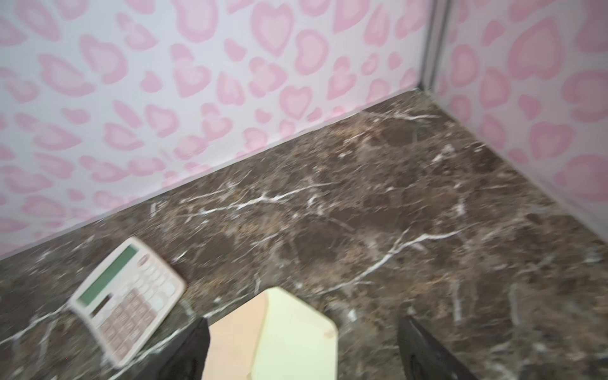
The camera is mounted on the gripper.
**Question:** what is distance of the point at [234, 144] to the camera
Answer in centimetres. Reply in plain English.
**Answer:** The camera sees the point at [234, 144] at a depth of 49.3 centimetres.

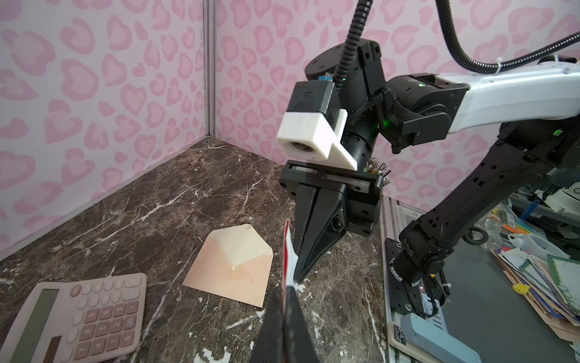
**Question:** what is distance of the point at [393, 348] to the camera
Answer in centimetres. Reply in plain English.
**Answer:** The camera sees the point at [393, 348] at a depth of 38.8 centimetres.

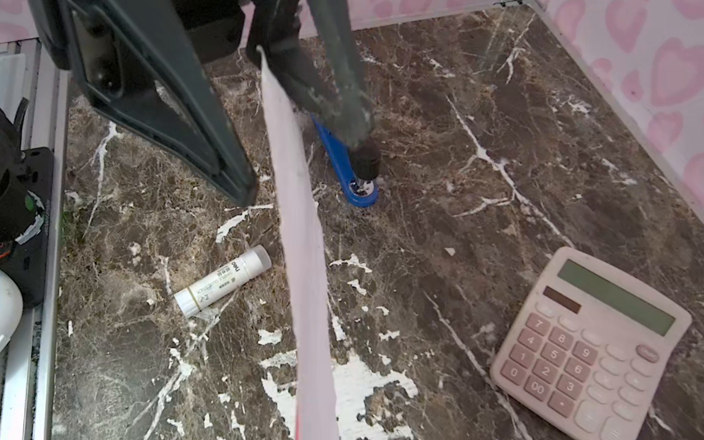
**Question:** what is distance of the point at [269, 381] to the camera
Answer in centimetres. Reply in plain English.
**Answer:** The camera sees the point at [269, 381] at a depth of 36.5 centimetres.

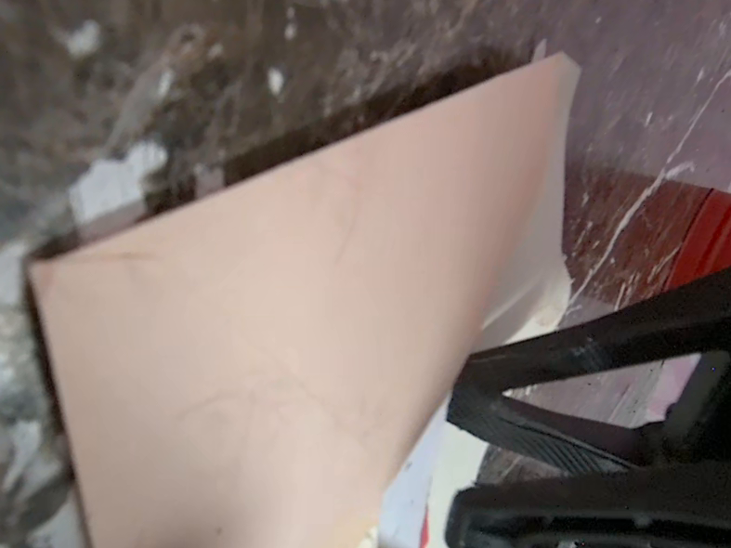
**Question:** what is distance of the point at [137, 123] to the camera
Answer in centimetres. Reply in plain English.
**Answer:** The camera sees the point at [137, 123] at a depth of 6.1 centimetres.

